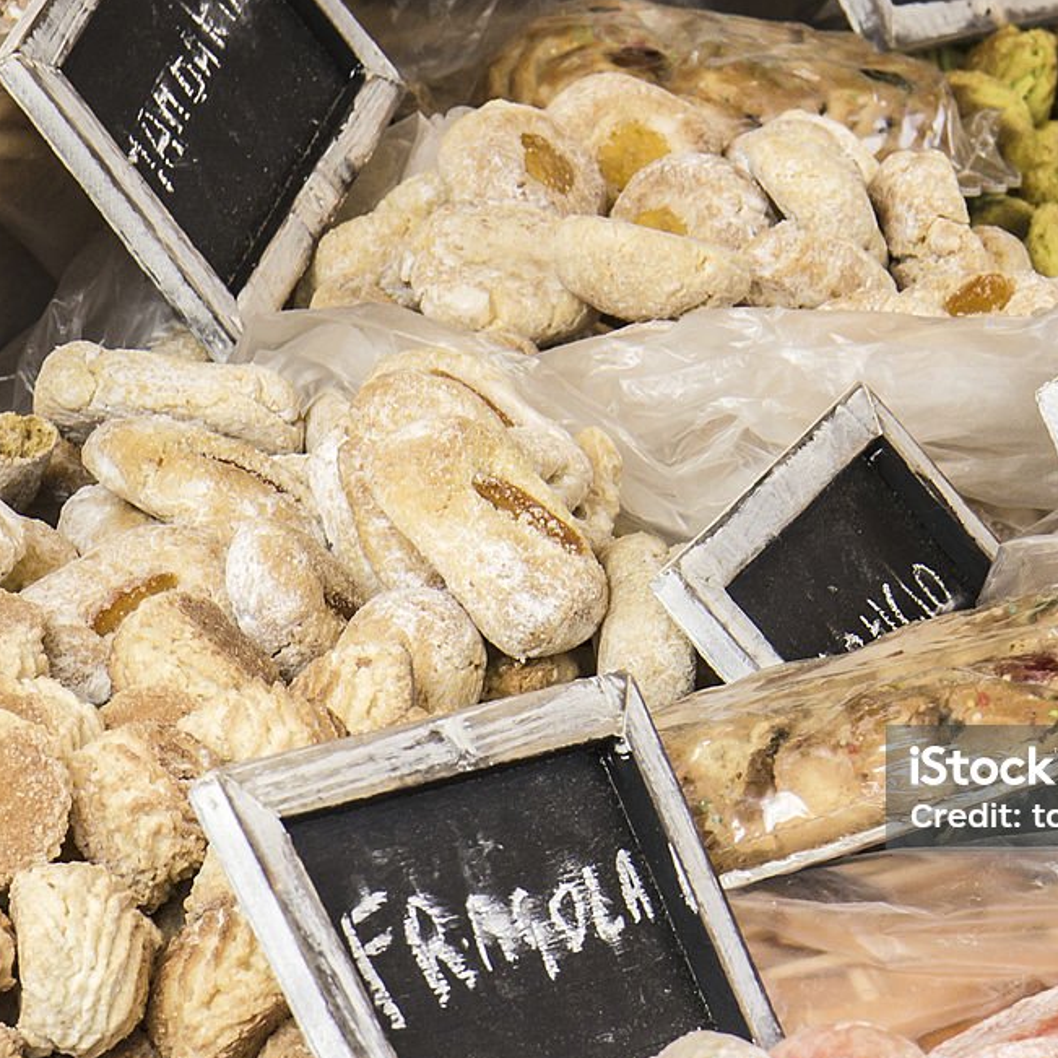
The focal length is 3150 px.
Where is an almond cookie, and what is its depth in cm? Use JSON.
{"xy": [168, 392], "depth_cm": 95.1}
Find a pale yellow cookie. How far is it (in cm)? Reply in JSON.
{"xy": [213, 1006], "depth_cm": 74.5}
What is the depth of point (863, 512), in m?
0.917
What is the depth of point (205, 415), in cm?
95.5
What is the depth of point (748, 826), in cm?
79.1
